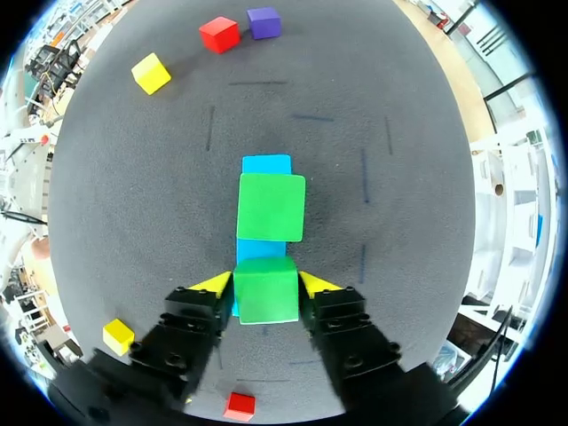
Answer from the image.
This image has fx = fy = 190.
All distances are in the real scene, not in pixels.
<question>Estimate the distance that separates the point at (373,296) and the point at (328,322).</question>
<answer>4 inches</answer>
<question>Report the depth value at the placed green cube.</question>
<answer>3 inches</answer>
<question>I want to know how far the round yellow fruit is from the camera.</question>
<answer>Not in the image</answer>
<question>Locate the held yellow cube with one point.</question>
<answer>Not in view</answer>
